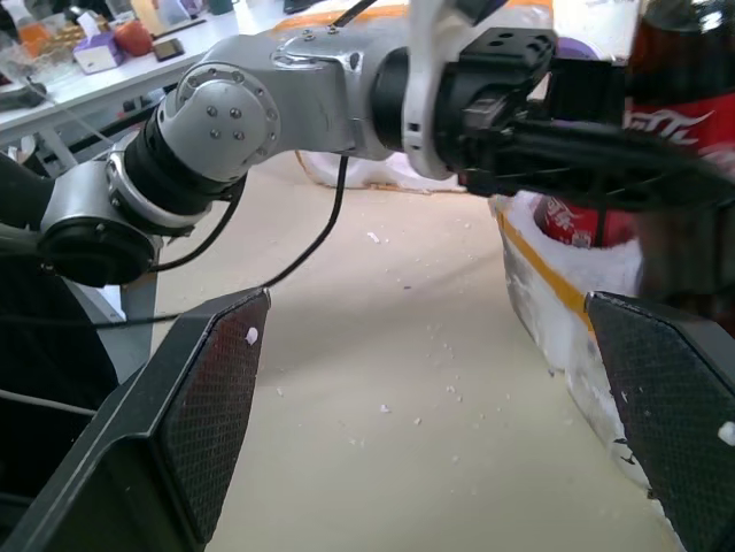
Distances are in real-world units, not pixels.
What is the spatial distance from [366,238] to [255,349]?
0.376 meters

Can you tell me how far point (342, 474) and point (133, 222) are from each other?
20.7 cm

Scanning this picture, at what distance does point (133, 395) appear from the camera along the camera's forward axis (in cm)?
6.2

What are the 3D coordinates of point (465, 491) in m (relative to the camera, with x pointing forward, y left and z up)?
(0.275, -0.063, -0.132)

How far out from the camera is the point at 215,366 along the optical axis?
72mm

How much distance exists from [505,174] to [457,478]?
0.198 meters

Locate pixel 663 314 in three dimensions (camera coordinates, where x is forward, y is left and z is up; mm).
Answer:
(79, -53, -7)

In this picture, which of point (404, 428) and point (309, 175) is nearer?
point (404, 428)

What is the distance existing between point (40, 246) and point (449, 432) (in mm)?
281

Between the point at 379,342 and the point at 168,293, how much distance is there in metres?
0.241

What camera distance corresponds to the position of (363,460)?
302 millimetres

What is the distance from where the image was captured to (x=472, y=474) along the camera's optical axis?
282 millimetres

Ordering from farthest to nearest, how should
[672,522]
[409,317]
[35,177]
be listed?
[409,317]
[35,177]
[672,522]

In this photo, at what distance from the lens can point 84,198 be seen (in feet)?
0.866

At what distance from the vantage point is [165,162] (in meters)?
0.245

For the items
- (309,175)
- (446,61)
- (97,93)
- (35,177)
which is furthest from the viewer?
(97,93)

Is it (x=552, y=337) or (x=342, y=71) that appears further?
(x=552, y=337)

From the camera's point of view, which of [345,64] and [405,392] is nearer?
[345,64]

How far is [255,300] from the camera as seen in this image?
3.71 inches

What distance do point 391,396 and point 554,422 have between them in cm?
11.1

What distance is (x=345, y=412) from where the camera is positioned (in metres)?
0.329

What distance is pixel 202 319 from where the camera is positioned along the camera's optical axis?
7.7cm

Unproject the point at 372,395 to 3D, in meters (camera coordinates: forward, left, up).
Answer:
(0.335, -0.008, -0.088)
